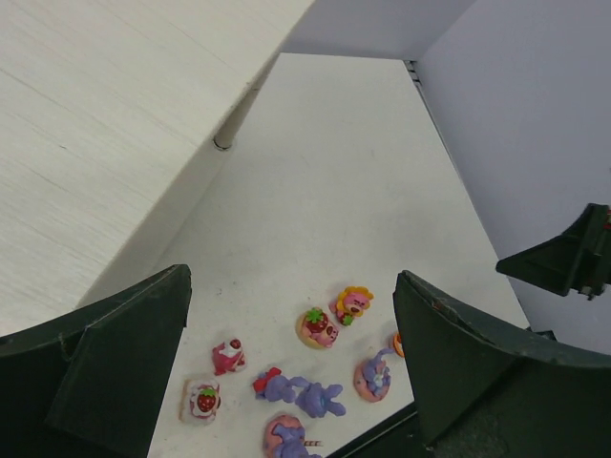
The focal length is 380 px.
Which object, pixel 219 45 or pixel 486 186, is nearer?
pixel 219 45

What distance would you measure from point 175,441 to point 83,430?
0.436 metres

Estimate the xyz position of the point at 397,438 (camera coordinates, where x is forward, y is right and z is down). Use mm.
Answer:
(578, 146, 318)

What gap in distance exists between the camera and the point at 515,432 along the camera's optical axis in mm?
65

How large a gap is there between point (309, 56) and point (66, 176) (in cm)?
73.1

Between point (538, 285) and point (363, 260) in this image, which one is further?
point (363, 260)

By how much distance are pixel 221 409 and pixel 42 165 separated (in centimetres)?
40.9

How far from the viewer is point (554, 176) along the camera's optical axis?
765 millimetres

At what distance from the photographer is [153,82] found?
0.670 ft

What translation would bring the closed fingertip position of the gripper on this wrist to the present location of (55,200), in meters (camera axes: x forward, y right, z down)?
(0.013, -0.103, -0.031)

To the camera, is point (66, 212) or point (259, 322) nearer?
point (66, 212)

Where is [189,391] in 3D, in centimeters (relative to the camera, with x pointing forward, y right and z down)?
(44.7, -13.7, 19.0)

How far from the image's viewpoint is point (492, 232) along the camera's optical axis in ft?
2.954

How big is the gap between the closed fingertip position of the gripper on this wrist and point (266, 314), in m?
0.421

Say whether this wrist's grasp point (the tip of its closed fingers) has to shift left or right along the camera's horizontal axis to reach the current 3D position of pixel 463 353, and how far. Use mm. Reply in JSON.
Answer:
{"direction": "right", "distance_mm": 41}

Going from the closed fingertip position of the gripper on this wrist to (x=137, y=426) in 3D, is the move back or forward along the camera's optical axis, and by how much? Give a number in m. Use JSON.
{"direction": "back", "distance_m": 0.045}

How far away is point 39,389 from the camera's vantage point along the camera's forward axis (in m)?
0.066

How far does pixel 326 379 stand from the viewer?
0.561m

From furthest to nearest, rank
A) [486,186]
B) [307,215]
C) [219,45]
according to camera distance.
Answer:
[486,186] → [307,215] → [219,45]

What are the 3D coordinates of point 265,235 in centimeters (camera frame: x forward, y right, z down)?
(60.0, -6.0, 0.3)

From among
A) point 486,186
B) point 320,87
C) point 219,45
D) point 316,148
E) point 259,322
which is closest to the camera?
point 219,45

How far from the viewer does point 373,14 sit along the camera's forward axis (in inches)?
30.58

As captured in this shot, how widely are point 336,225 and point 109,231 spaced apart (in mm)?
522

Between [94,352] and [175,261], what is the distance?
0.458m

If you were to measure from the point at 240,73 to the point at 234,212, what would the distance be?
36.7 centimetres

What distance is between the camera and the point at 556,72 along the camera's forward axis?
0.732 meters

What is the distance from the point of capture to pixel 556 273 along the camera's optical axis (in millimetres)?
408
